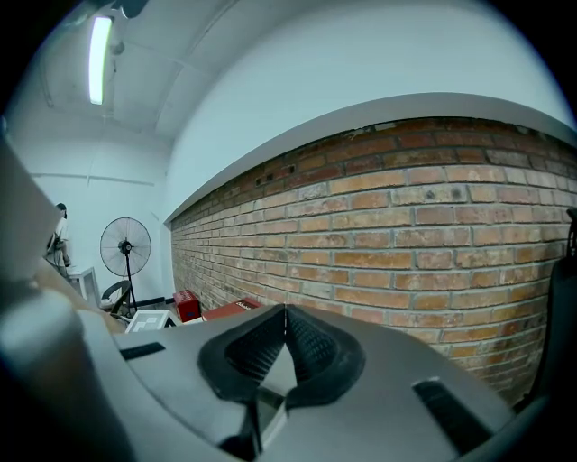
1. Find the distance between the spot at (256,187) and the camera. (Unit: cm)
about 62.8 cm
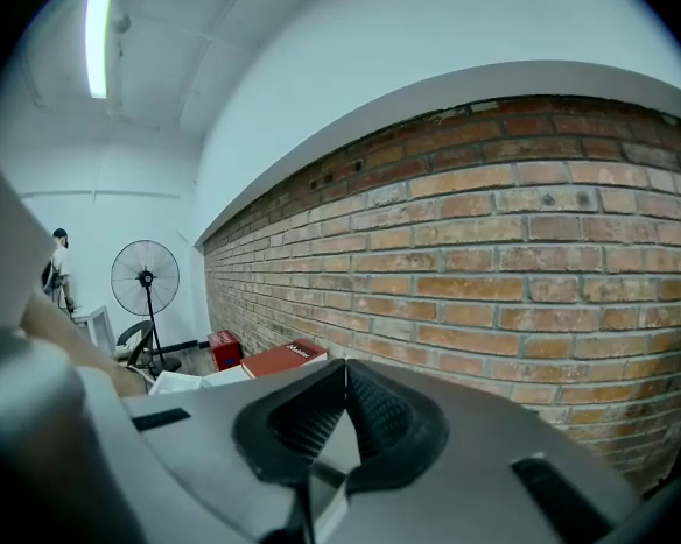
2. Find the distance between the spot at (331,340) and the camera. (Unit: cm)
about 56.7 cm
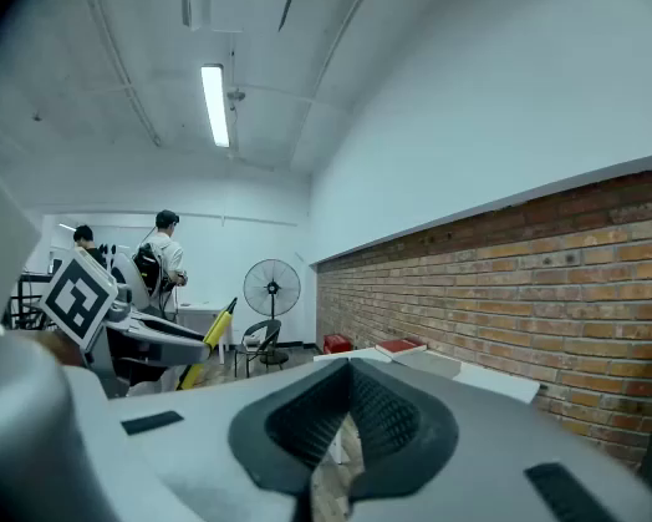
3. Find the distance between the spot at (368,228) and the camera. (Unit: cm)
about 131.5 cm
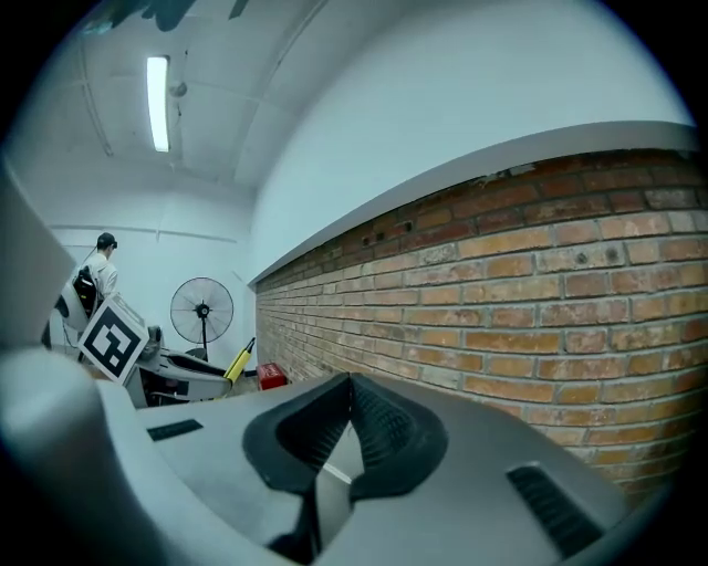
4. Find the distance between the spot at (211,292) and the camera. (Unit: cm)
about 160.5 cm
